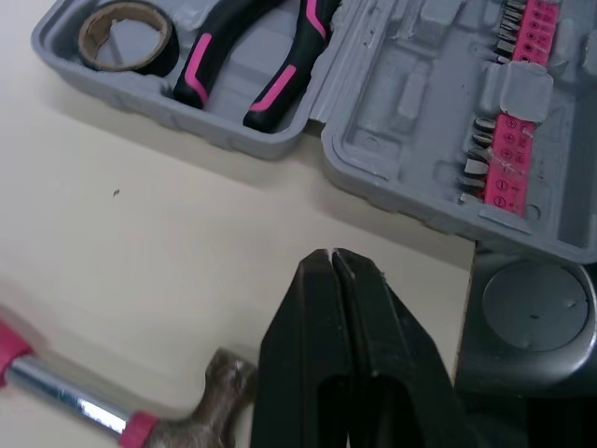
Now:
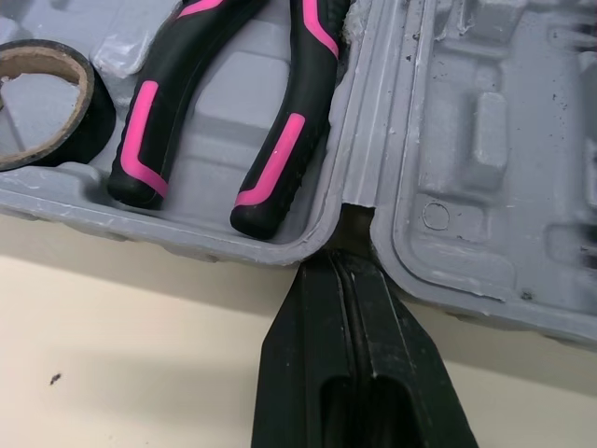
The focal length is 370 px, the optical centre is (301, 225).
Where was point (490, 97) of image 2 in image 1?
[415, 77]
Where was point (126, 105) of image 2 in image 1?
[188, 48]
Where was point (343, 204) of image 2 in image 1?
[309, 119]
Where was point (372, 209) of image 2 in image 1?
[325, 123]
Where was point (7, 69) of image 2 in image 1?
[116, 15]
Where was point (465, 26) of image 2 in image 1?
[412, 32]
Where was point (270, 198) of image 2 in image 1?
[268, 109]
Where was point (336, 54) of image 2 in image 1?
[323, 36]
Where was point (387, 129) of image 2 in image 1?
[343, 81]
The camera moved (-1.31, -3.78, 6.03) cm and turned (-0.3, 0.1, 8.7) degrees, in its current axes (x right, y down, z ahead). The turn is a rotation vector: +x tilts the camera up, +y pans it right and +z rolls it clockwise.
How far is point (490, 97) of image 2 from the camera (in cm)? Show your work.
Match in image 1: (415, 77)
Lens distortion: small
With the camera's turn undone = (415, 77) rotated by (0.3, -0.1, -8.7) degrees = (391, 59)
Disparity in x = 391 − 490 = -99 px
Pixels from centre = 391 − 301 = 90 px
Depth = (focal length × move right − pixels from centre × move ahead) ÷ disparity = (370 × (-1.31) − 90 × 6.03) ÷ (-99) = (-484.7 − 542.7) ÷ (-99) = -1027.4 ÷ (-99) = 10.4 cm
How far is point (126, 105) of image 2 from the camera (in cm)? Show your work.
Match in image 1: (188, 48)
Lens distortion: small
With the camera's turn undone = (188, 48) rotated by (0.3, -0.1, -8.7) degrees = (161, 65)
Disparity in y = 65 − 105 = -40 px
Pixels from centre = 65 − 225 = -160 px
Depth = (focal length × move down − pixels from centre × move ahead) ÷ disparity = (370 × (-3.78) − (-160) × 6.03) ÷ (-40) = (-1398.6 − (-964.8)) ÷ (-40) = -433.8 ÷ (-40) = 10.8 cm
